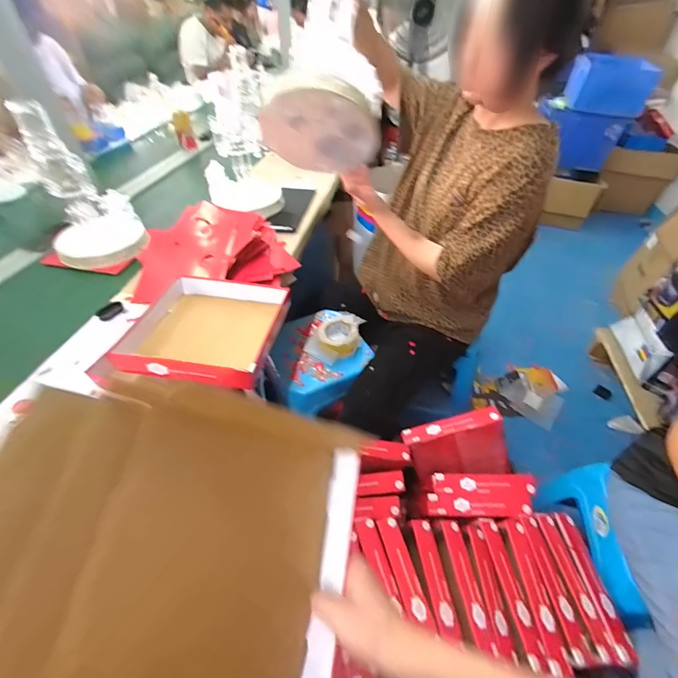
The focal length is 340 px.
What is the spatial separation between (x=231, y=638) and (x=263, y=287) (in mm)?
635

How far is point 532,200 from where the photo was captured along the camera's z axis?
2.185 feet

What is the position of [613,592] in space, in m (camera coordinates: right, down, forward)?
(0.537, 0.497, 0.660)

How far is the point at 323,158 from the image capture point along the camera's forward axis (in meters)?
0.656

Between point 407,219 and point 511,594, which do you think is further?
point 407,219

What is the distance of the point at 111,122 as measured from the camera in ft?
5.759

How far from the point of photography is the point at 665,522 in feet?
2.063

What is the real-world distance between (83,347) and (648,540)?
118.3 cm

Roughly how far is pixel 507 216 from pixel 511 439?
44.29 inches

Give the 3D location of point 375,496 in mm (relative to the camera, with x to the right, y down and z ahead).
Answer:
(81, 353, 755)

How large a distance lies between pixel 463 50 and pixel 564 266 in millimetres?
2278

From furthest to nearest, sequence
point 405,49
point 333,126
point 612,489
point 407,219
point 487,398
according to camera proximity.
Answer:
1. point 405,49
2. point 487,398
3. point 407,219
4. point 612,489
5. point 333,126

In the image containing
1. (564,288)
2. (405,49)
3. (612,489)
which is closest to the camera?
(612,489)

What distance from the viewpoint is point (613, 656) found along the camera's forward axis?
57.8cm

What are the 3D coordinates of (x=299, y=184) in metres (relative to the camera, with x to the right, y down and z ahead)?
(-0.140, -0.542, 1.183)

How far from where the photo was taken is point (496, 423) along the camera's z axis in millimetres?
790

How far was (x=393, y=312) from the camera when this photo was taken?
103.1 centimetres

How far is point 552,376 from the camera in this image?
1612mm

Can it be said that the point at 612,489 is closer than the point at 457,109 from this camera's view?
Yes

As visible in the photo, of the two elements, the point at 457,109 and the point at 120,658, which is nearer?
the point at 120,658

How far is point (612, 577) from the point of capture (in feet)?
2.200

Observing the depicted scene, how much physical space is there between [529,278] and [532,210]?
6.939ft

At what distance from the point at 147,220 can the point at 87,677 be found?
1293 millimetres
